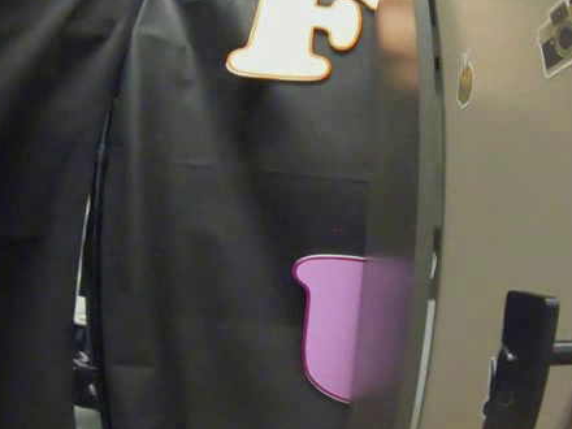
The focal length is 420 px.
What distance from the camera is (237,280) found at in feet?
2.193

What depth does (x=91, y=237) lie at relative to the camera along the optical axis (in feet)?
2.083

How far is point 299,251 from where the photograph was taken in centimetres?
67.3

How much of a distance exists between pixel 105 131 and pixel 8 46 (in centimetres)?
25.7

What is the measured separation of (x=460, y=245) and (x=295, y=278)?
15.82 inches

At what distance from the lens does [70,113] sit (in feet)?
1.875

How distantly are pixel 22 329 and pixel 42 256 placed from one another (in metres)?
0.125

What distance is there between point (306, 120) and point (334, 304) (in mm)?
353

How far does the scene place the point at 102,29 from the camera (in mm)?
605

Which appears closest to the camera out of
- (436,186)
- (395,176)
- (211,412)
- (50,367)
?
(436,186)

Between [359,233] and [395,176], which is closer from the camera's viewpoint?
[395,176]

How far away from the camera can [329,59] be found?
0.697 metres

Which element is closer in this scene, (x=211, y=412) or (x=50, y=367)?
(x=50, y=367)

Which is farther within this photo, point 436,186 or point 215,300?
point 215,300

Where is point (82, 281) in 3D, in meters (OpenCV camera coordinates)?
(-0.343, 0.117, 0.630)

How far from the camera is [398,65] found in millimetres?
442

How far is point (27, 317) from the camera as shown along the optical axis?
501 mm

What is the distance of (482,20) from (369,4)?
536 mm

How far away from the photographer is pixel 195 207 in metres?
0.678

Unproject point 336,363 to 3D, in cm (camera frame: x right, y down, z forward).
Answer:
(8.4, 28.2, 65.0)

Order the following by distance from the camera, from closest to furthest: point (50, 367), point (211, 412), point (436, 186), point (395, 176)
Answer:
point (436, 186)
point (395, 176)
point (50, 367)
point (211, 412)

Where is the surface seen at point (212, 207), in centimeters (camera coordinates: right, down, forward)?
(-12.1, -1.5, 67.9)

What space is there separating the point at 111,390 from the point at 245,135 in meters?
0.540
